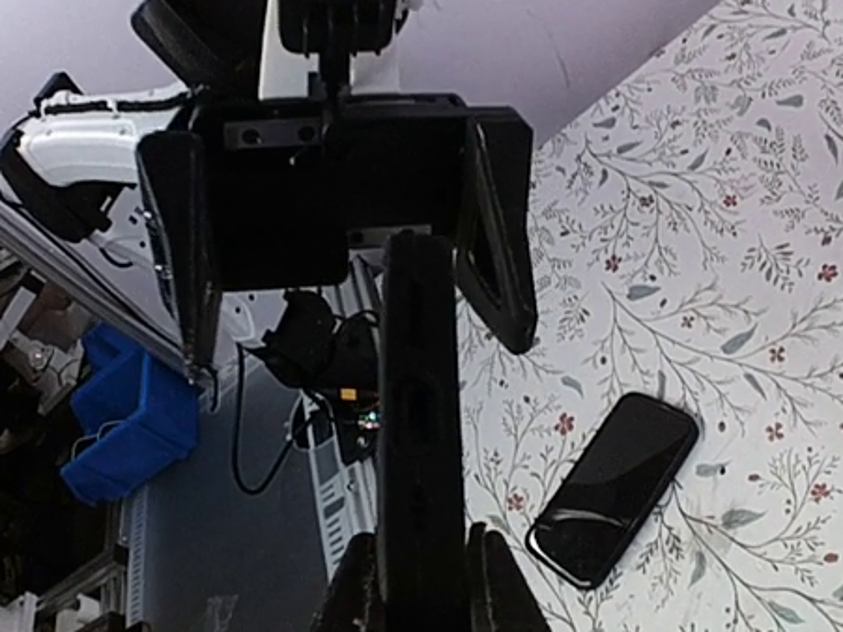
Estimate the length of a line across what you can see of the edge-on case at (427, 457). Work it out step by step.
Actual span ≈ 1.1 cm
Edges: (378, 460), (460, 456)
Span in the image = √((460 - 378)² + (460 - 456)²) = 82 px
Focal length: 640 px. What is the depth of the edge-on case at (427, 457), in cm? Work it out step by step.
Distance from the camera = focal length · actual span / span in the image = 640 · 1.1 / 82 = 8.6 cm
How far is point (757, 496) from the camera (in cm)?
36.7
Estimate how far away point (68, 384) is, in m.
1.279
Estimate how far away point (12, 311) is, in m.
0.813
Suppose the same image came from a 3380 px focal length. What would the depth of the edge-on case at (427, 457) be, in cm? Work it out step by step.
Distance from the camera = focal length · actual span / span in the image = 3380 · 1.1 / 82 = 45.3 cm
